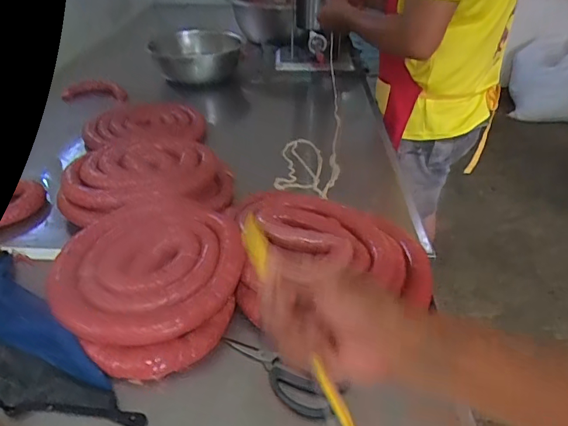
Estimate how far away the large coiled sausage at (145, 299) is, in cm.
69.3
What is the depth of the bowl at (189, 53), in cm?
140.3
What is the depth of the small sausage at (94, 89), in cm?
143.4
